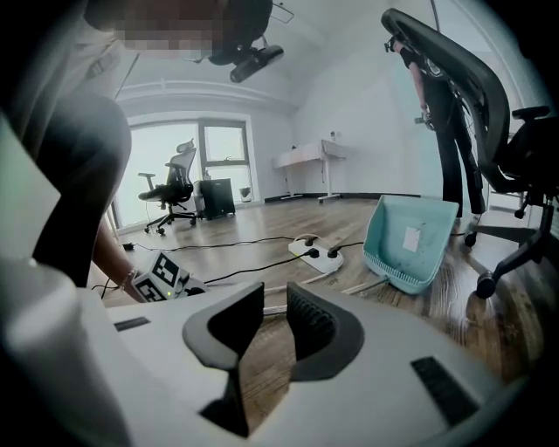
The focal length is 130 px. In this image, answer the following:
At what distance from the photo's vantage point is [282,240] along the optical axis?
700 mm

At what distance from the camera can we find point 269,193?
2689 mm

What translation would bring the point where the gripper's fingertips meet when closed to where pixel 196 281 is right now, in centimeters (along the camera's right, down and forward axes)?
(-18.8, 8.9, 15.6)

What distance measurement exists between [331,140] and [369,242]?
2282 millimetres

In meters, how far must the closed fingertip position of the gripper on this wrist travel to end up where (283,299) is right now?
0.260

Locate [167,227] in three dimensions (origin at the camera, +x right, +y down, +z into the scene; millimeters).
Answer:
(-1437, 84, 1389)

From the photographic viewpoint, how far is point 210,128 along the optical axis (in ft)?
6.687

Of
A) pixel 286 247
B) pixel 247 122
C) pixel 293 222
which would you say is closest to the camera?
pixel 286 247

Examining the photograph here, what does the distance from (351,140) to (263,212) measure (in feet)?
5.887

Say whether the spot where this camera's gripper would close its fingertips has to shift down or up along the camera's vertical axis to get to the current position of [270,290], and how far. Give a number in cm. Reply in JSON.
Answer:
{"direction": "down", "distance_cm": 14.6}

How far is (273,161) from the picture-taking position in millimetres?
2525

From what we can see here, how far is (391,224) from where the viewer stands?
0.354 m

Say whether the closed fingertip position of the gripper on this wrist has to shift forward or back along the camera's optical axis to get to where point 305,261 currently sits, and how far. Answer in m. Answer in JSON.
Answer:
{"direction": "forward", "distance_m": 0.372}

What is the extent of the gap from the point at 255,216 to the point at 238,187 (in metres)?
1.399

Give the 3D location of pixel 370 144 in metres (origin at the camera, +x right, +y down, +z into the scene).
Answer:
(1.333, -1.118, 1.539)

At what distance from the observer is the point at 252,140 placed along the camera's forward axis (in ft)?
7.510

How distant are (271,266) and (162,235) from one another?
1.275 meters

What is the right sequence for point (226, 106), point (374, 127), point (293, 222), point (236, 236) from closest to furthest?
1. point (236, 236)
2. point (293, 222)
3. point (374, 127)
4. point (226, 106)

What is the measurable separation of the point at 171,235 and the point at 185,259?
0.715 meters

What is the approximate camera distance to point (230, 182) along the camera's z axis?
166.2 cm

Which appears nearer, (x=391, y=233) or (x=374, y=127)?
(x=391, y=233)

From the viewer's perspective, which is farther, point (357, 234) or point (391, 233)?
point (357, 234)

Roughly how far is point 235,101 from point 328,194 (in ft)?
7.978

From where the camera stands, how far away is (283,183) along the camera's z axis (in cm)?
282.9

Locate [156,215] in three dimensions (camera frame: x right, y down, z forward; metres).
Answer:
(-2.009, -0.093, 1.698)

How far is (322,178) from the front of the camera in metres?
2.434

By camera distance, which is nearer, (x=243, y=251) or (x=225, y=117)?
(x=243, y=251)
